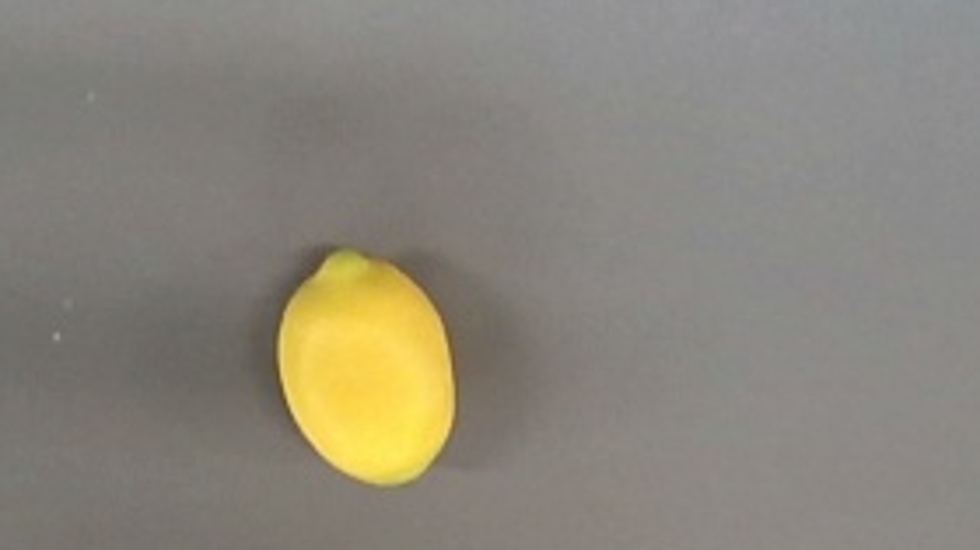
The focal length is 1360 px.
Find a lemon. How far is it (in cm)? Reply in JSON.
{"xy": [365, 366], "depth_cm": 48.9}
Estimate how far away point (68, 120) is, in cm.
51.9
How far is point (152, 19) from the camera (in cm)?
50.8
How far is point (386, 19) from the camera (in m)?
0.507
